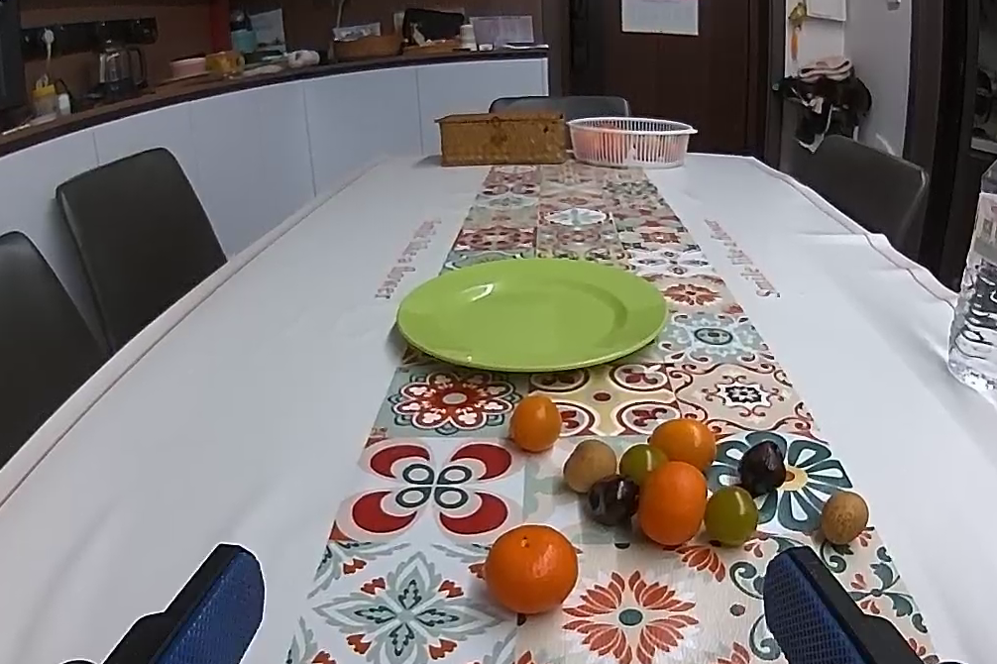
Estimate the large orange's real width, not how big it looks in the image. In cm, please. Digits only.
4.0
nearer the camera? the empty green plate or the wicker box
empty green plate
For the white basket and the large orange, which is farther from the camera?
white basket
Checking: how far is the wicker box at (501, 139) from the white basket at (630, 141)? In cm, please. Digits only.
25.7
